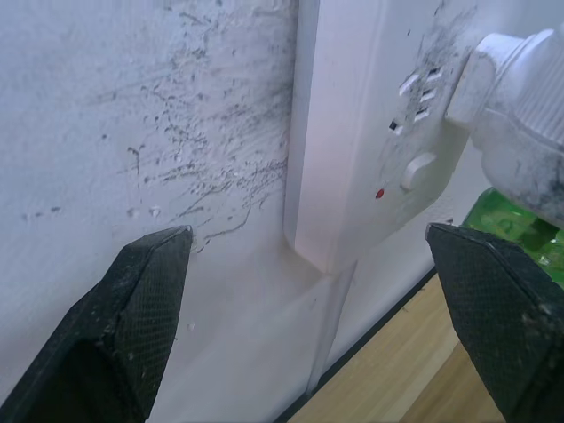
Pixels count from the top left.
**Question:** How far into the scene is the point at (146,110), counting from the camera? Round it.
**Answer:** 3 in

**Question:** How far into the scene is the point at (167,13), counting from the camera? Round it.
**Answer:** 3 in

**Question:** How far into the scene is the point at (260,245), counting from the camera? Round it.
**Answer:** 5 in

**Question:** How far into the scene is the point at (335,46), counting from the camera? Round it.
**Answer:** 3 in

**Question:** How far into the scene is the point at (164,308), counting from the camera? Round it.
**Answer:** 3 in

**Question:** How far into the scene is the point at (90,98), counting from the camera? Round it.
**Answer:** 3 in

